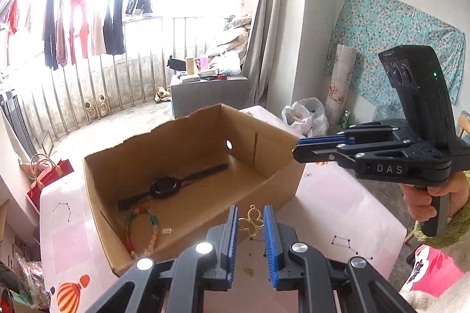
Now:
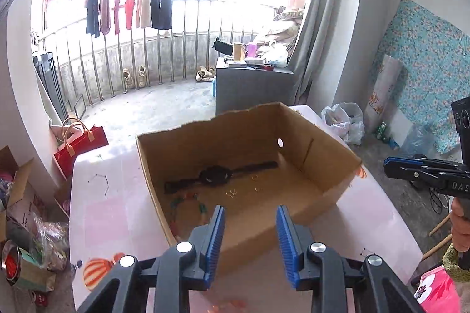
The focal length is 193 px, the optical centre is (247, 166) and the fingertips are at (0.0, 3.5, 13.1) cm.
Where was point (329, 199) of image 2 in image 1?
[286, 192]
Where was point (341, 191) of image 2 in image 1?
[298, 181]
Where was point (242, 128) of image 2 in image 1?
[184, 132]
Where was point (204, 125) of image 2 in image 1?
[145, 138]
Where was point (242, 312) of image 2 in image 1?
out of view
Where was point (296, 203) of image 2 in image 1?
[250, 201]
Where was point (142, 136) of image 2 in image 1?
[88, 157]
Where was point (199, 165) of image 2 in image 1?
[148, 178]
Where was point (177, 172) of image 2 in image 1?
[128, 189]
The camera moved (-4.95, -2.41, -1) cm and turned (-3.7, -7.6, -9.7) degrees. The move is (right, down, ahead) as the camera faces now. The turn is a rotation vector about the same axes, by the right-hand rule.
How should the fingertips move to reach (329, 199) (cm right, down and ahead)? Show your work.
In image 1: (286, 192)
Lens distortion: too large to triangulate
Depth by eye: about 27.5 cm
Right of the camera: about 12.7 cm
Down from the camera: about 5.2 cm
Offset = (right, down, depth) - fingertips = (12.7, 5.2, 27.5) - (0.0, 3.5, 13.1) = (12.7, 1.7, 14.4) cm
Would closing now pinch that exact spot? no
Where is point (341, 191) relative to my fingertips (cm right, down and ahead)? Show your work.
In image 1: (298, 181)
Lens distortion: too large to triangulate
Depth by eye: about 30.3 cm
Right of the camera: about 16.3 cm
Down from the camera: about 4.4 cm
Offset = (right, down, depth) - fingertips = (16.3, 4.4, 30.3) - (0.0, 3.5, 13.1) = (16.3, 0.9, 17.2) cm
Would closing now pinch that exact spot? no
